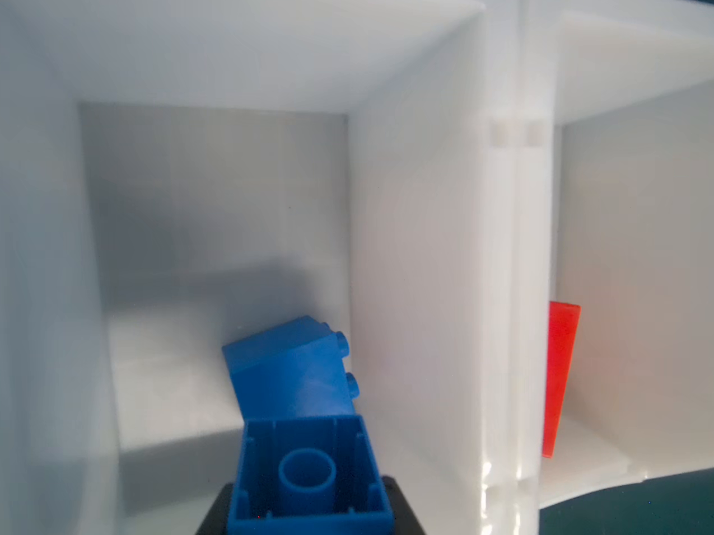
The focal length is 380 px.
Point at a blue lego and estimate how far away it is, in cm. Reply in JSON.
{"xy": [286, 367], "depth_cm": 13.2}
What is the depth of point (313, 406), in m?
0.134
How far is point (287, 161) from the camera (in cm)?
15.3
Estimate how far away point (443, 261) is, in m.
0.108
